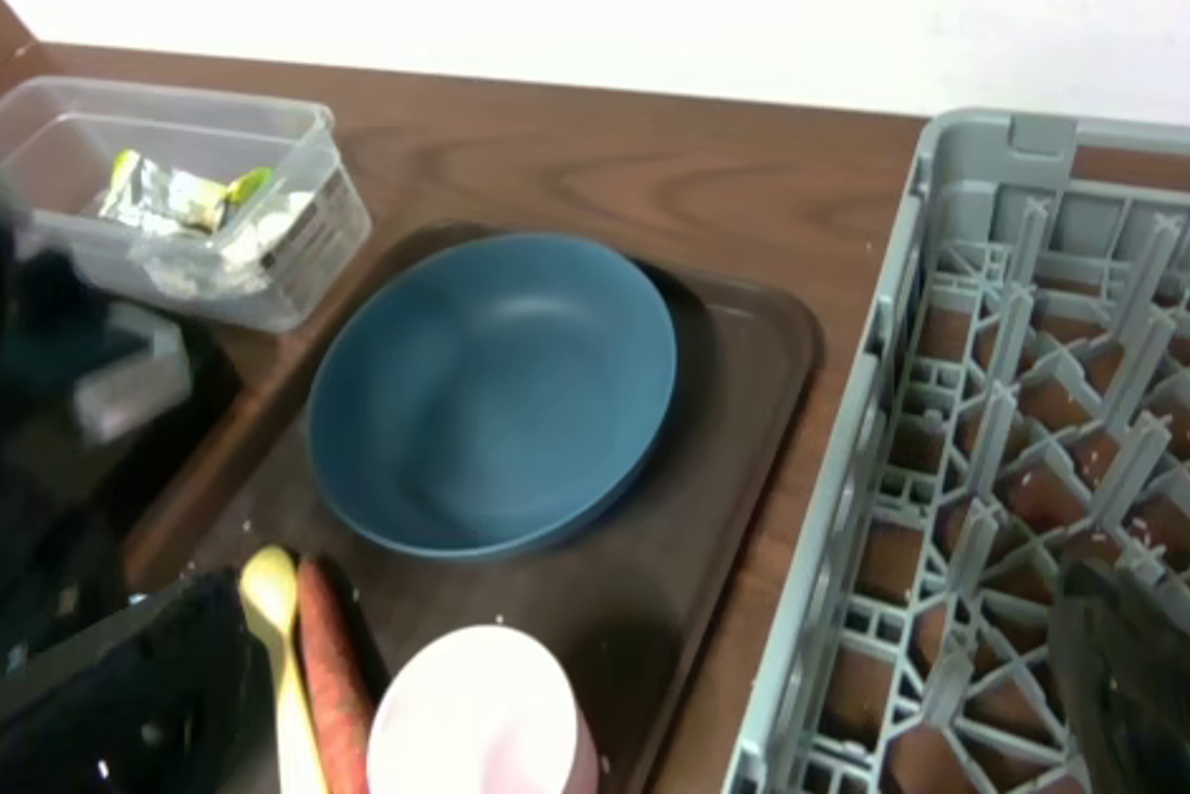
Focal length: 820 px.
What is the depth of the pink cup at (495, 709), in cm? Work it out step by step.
Real span ≈ 7.5 cm
Endpoints: (377, 709), (577, 709)
Apparent span = 577 - 377 = 200 px
Distance = focal length · real span / apparent span = 820 · 7.5 / 200 = 30.8 cm
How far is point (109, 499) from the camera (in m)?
0.458
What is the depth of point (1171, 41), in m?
0.466
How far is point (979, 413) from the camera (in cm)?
40.4
